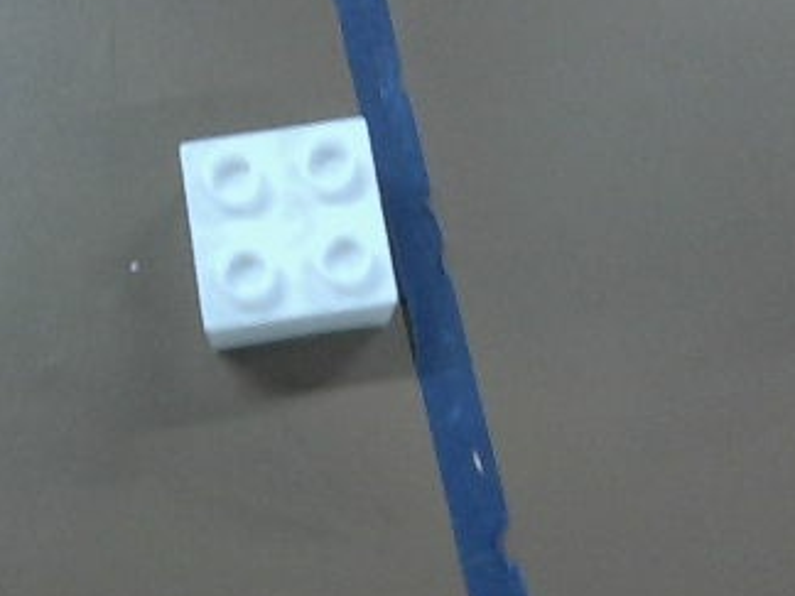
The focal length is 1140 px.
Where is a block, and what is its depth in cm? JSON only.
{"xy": [293, 261], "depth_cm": 18.6}
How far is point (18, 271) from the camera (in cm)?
20.5
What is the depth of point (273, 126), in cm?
21.3
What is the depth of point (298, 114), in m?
0.214
